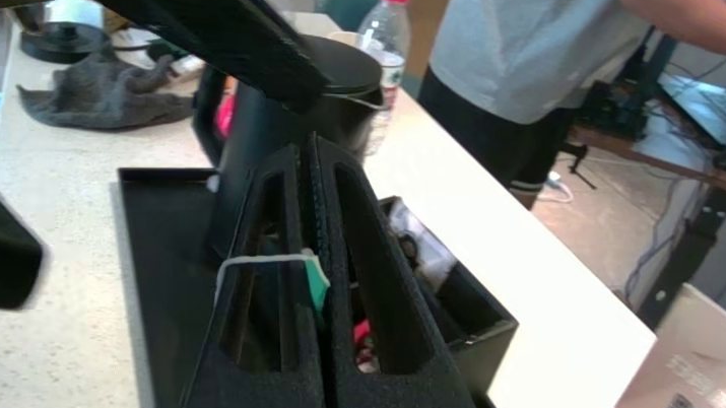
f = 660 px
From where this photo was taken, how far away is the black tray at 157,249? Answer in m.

Somewhere near 0.583 m.

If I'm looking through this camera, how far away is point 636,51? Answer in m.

Point 636,51 sits about 1.301 m away.

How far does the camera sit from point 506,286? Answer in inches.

26.0 in, roughly.

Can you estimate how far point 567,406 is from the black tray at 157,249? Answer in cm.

The distance is about 36.2 cm.

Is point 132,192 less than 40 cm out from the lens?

No.

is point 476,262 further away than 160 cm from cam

No.

